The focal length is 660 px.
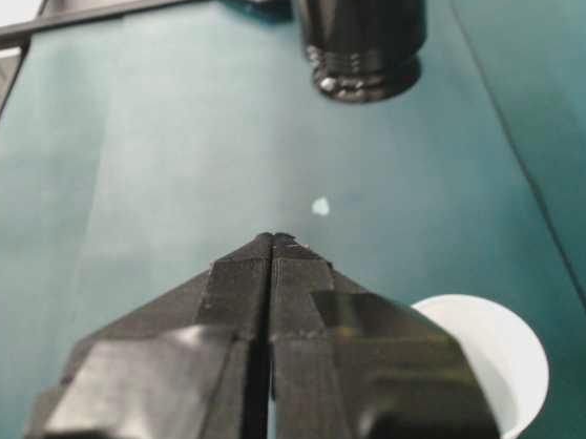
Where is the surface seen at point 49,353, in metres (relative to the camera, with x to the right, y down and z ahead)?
(-0.162, 0.089, 0.433)

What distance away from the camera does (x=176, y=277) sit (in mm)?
461

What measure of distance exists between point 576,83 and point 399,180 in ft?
0.60

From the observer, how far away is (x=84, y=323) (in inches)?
17.55

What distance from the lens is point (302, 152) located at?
538 millimetres

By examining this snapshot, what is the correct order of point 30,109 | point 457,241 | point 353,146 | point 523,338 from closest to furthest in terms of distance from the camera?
point 523,338 → point 457,241 → point 353,146 → point 30,109

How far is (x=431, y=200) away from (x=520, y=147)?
0.09m

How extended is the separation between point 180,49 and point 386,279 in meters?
0.39

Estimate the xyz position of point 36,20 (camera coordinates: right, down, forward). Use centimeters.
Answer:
(-30.3, -23.5, 78.9)

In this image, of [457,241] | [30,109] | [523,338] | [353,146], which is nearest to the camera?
[523,338]

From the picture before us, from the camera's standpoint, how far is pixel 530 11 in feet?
2.08

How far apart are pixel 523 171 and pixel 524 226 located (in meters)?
0.06

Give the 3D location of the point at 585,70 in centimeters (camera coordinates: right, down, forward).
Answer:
(24.7, -12.6, 55.3)

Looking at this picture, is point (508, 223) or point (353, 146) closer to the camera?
point (508, 223)

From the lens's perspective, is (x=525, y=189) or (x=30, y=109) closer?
(x=525, y=189)

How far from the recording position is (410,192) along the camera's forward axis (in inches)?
19.02

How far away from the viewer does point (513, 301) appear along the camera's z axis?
15.69 inches

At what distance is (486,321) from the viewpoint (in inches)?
12.87

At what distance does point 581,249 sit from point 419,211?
0.11 meters

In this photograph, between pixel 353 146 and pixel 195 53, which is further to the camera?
pixel 195 53

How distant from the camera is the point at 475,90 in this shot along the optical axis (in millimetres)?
559

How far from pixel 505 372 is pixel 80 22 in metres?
0.65

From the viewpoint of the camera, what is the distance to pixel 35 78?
0.71 meters
